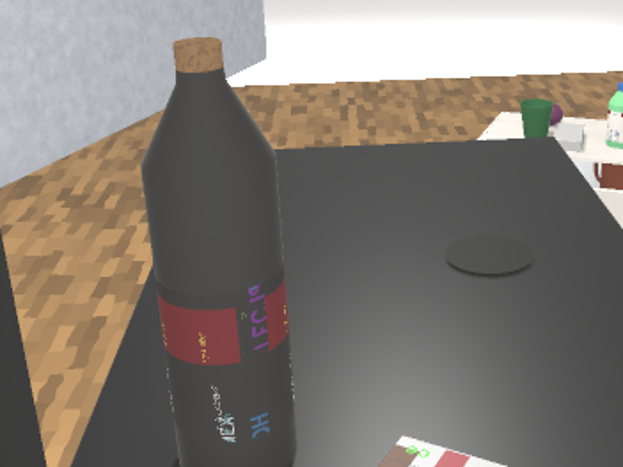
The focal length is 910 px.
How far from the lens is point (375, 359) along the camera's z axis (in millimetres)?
802

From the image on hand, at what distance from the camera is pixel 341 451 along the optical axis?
27.18 inches

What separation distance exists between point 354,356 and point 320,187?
0.41 meters

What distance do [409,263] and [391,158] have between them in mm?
335

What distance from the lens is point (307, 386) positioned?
77.3 cm

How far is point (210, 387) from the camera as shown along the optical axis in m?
0.63

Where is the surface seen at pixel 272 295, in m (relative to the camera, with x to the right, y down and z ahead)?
(-0.026, 0.042, 0.621)

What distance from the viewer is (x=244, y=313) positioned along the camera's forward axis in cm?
60.9

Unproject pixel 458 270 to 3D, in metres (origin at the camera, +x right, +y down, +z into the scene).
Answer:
(0.154, 0.040, 0.945)

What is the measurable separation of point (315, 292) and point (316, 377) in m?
0.15

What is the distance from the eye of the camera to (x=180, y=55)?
56.8cm

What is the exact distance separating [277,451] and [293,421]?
0.03 metres

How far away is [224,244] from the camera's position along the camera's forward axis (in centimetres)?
58.6

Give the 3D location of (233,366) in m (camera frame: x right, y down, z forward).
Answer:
(-0.052, 0.089, 0.623)

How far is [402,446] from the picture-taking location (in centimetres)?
64.4

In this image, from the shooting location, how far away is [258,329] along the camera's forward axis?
0.62 meters
